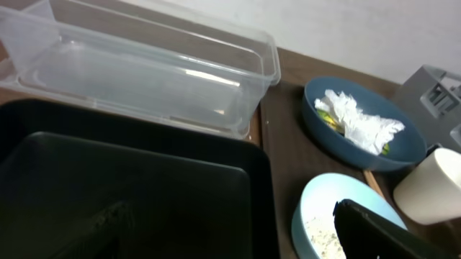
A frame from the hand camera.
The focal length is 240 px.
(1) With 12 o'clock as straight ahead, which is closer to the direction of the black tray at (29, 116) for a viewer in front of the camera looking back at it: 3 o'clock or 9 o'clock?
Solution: 3 o'clock.
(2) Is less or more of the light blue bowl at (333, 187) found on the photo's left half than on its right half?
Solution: Less.
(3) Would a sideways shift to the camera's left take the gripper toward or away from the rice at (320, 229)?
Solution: Away from.
